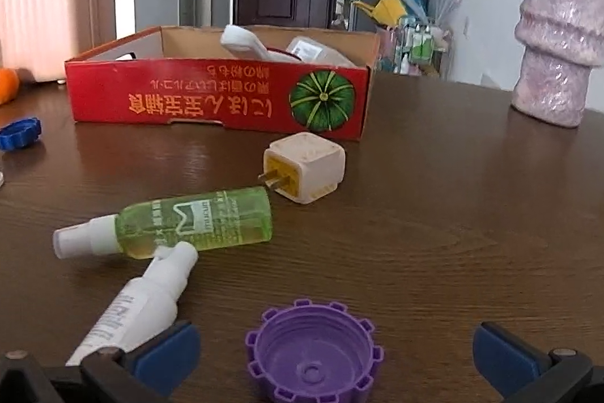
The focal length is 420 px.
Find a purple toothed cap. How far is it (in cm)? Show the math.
Pixel: (315, 360)
Endpoints: (247, 353), (377, 367)
Apparent size = sqrt((377 - 247)^2 + (367 - 353)^2) = 131 px
Physical size ≈ 5.1 cm
Depth = focal length * physical size / apparent size = 420 * 5.1 / 131 = 16.4 cm
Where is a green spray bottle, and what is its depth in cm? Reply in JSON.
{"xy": [228, 216], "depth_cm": 22.0}
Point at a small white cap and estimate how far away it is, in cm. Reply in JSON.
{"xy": [96, 237], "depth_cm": 20.2}
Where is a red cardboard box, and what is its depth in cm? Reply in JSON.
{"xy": [174, 73], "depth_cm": 34.8}
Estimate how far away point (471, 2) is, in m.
1.589
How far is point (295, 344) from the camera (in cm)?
16.2
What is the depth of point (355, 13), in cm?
273.2
